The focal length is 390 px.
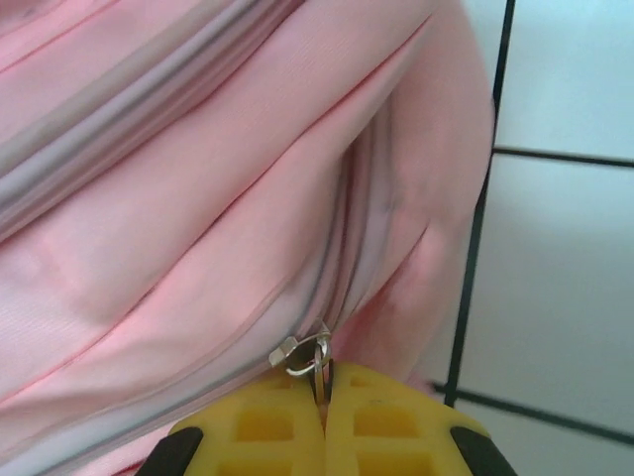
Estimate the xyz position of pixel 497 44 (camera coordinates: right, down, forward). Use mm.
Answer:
(85, -93, 181)

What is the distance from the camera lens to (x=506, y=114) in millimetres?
169

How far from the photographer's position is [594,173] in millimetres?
154

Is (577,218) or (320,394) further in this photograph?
(577,218)

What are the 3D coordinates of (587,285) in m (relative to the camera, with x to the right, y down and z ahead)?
(0.100, 0.016, 0.142)

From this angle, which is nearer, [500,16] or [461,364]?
[461,364]

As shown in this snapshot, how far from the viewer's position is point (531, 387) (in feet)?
0.447

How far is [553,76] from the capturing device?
0.170m

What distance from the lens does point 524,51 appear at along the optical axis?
177 millimetres

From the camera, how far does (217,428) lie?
6.3cm

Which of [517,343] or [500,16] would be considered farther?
[500,16]

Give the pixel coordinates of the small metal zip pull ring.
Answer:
(305,355)

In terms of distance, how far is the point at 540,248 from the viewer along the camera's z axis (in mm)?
150

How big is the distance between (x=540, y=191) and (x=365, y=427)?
0.131 m

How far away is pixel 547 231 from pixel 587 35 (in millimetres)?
96

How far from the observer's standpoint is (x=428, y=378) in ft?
0.474

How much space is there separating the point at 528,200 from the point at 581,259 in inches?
1.14

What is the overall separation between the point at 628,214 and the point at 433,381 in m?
0.097
